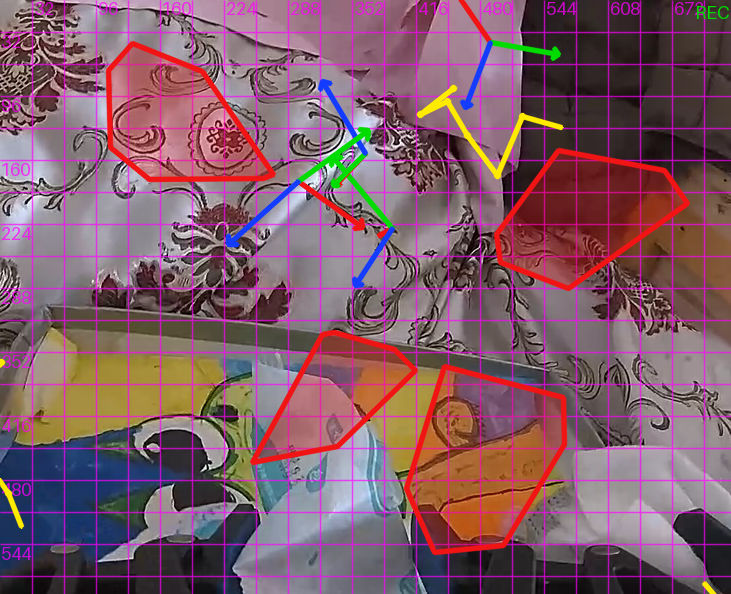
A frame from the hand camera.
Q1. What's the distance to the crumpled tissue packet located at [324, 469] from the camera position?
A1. 12.8 centimeters

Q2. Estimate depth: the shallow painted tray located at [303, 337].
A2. 33.1 centimeters

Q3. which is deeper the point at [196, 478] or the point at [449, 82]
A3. The point at [449, 82]

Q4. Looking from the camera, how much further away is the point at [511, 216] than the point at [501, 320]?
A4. 12.7 centimeters

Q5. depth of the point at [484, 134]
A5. 57.0 centimeters

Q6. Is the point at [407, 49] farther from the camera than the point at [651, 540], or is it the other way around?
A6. The point at [407, 49]

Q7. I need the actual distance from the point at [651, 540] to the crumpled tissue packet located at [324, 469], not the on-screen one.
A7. 11.0 centimeters

